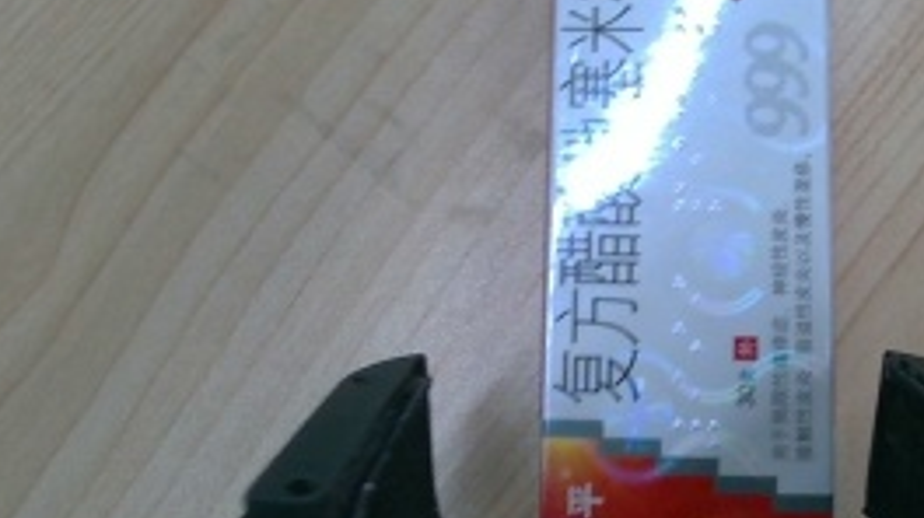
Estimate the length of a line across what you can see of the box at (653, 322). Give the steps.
Physical span ~ 3.8 cm
Edges: (547, 322), (831, 322)
Span in pixels = 831 - 547 = 284 px
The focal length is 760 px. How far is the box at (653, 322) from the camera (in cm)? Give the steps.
Depth = focal length * physical span / span in pixels = 760 * 3.8 / 284 = 10.2 cm
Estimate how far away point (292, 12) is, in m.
0.133
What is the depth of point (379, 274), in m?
0.128
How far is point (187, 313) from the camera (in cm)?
12.8
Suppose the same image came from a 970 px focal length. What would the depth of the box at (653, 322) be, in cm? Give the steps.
Depth = focal length * physical span / span in pixels = 970 * 3.8 / 284 = 13.0 cm
